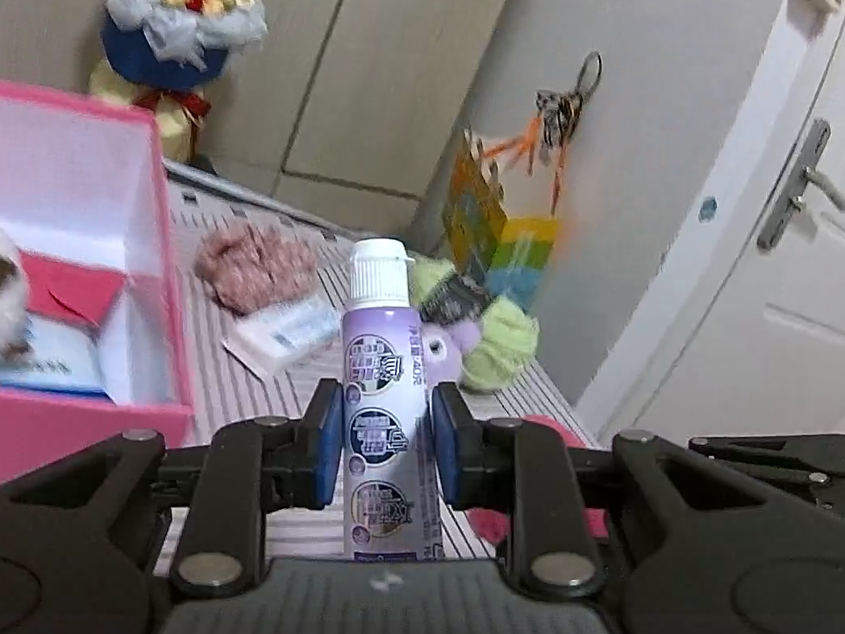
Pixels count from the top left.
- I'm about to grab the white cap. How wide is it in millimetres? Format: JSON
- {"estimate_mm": 15}
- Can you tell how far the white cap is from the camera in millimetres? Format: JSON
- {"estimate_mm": 159}
